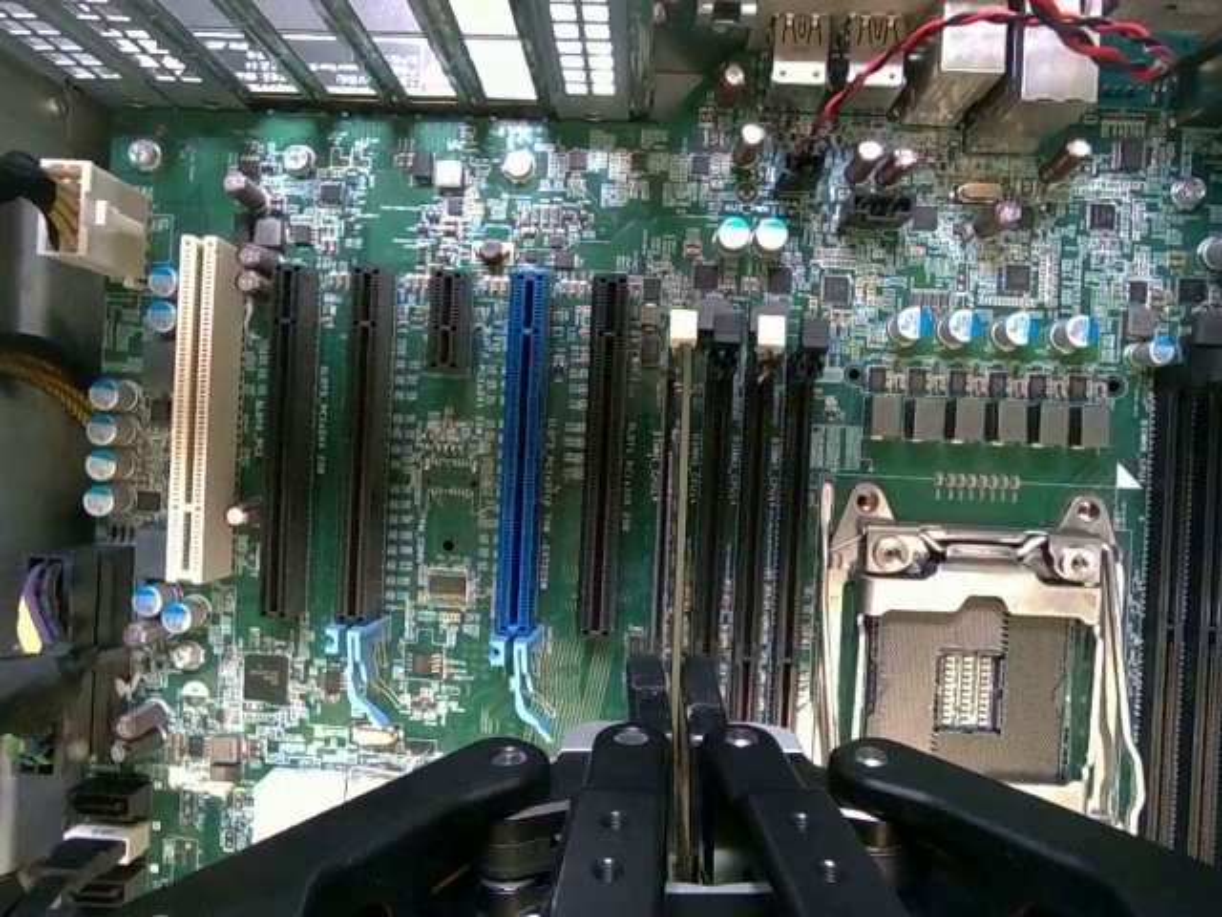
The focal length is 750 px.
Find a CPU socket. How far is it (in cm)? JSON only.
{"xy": [965, 660], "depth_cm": 18.8}
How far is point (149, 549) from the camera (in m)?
0.195
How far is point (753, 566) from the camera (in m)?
0.189
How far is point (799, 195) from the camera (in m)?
0.192
